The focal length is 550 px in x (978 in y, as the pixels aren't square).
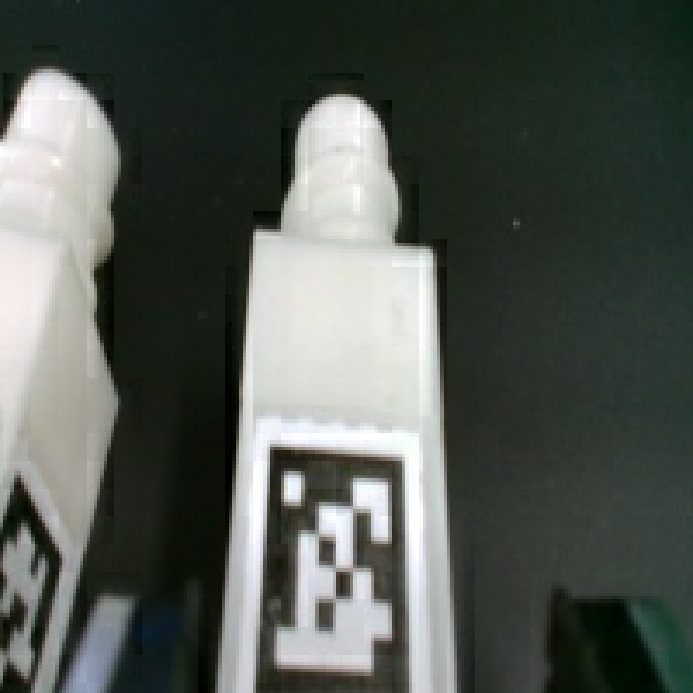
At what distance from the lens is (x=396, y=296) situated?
87 mm

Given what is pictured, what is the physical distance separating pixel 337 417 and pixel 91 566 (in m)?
0.053

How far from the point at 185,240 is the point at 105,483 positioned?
0.118 feet

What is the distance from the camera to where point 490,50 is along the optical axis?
15.3 centimetres

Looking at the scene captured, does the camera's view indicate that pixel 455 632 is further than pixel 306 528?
Yes

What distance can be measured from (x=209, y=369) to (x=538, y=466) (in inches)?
2.75

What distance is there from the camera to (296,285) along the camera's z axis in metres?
0.087

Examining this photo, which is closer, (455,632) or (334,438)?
(334,438)

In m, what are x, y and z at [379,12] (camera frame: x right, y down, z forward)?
(0.009, -0.053, 0.155)

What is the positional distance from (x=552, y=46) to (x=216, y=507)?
0.384 feet

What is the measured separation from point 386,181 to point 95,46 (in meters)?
0.087

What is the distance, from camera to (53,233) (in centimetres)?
9.6

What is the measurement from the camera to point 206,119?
138 mm

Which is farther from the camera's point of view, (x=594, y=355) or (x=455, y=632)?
(x=594, y=355)

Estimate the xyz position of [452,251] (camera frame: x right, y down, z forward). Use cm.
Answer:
(2.5, -1.3, 13.1)

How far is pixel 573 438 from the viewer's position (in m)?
0.117

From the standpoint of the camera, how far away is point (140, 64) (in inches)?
5.60

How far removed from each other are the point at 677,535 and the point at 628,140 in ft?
0.207

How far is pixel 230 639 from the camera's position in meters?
0.070

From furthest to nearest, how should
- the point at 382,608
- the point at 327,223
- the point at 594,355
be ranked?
the point at 594,355 → the point at 327,223 → the point at 382,608

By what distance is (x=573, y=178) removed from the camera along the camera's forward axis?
141 millimetres

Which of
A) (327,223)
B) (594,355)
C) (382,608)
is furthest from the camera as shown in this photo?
(594,355)

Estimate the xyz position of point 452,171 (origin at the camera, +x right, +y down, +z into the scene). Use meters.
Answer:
(0.027, -0.025, 0.138)
